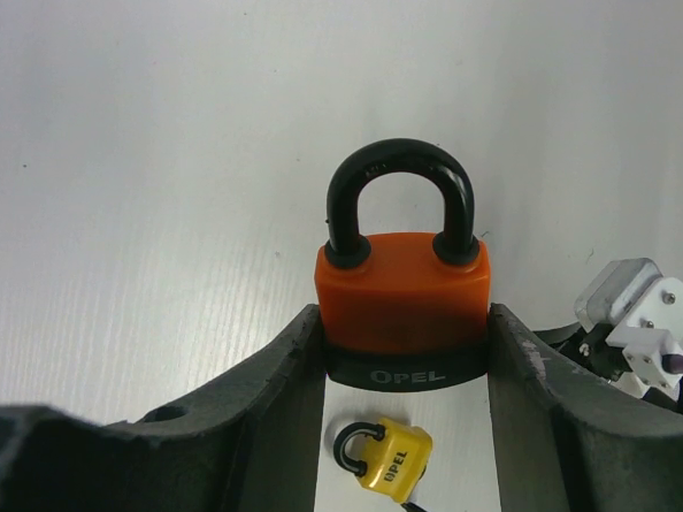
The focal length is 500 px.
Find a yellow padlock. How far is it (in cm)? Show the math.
Position in the image: (389, 468)
Edge pixels: (378, 492), (415, 427)
Span in the image = sqrt((415 - 378)^2 + (492 - 427)^2) = 75 px
True span ≈ 4.7 cm
Depth = focal length * true span / span in the image = 500 * 4.7 / 75 = 31.3 cm
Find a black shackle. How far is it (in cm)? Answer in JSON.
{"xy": [392, 155], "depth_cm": 10.2}
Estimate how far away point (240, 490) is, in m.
0.066
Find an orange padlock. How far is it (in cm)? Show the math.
Position in the image: (403, 282)
Edge pixels: (316, 265), (489, 265)
Span in the image = 489 - 316 = 173 px
True span ≈ 4.2 cm
Depth = focal length * true span / span in the image = 500 * 4.2 / 173 = 12.1 cm
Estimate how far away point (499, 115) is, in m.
0.391
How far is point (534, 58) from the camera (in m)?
0.409
